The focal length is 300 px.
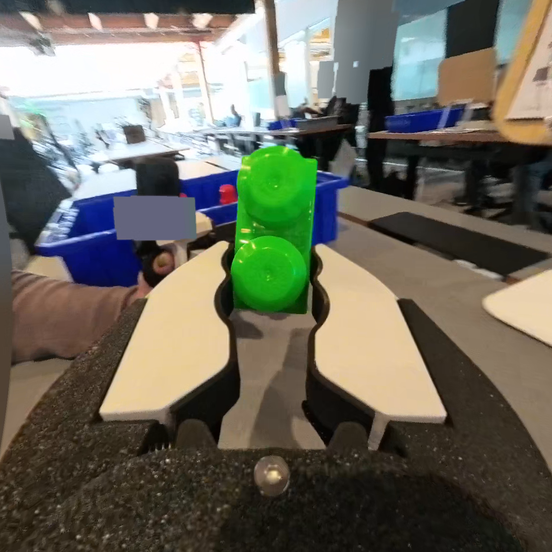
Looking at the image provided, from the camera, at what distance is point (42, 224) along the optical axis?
3.400ft

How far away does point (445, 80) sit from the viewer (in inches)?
66.52

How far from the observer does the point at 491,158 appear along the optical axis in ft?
4.923

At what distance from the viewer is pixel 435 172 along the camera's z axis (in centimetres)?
414.2

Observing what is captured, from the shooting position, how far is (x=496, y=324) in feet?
0.958

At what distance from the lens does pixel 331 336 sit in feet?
0.262

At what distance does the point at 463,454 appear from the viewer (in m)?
0.056

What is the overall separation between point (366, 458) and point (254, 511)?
20 millimetres

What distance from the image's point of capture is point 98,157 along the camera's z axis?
2.963 metres

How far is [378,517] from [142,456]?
0.127 feet

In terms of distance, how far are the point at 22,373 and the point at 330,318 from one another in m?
0.351

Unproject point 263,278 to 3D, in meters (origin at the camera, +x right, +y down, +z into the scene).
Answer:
(-0.005, 0.001, 0.102)

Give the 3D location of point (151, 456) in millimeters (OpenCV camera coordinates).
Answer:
(-21, 31, 51)

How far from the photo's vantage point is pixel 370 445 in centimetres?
6.6

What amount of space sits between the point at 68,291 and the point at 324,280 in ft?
1.030

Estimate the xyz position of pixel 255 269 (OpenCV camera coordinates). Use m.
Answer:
(-0.007, -0.003, 0.102)
